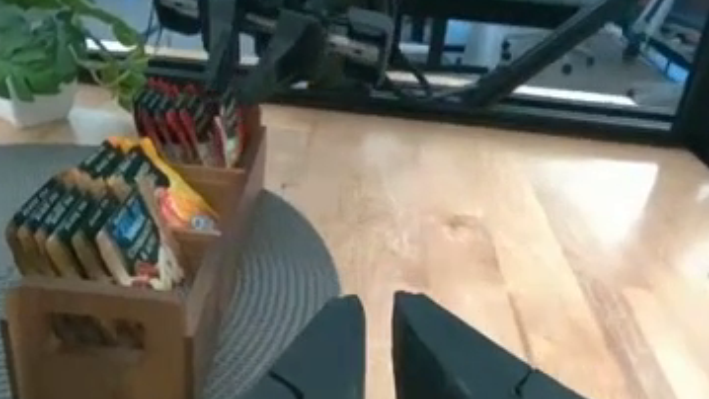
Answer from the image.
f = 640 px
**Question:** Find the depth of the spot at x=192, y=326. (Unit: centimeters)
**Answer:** It's about 25.0 centimeters away.

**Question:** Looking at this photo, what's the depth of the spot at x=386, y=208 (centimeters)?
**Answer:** Its depth is about 48.0 centimeters.

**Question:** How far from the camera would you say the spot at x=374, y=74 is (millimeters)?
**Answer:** Looks like 475 millimeters.

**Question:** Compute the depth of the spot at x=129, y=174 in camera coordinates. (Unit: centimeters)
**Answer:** Depth: 33.8 centimeters.

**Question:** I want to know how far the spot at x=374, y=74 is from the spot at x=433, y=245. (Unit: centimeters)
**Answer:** Estimated: 13.6 centimeters.

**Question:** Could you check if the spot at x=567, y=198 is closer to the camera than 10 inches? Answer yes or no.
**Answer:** no

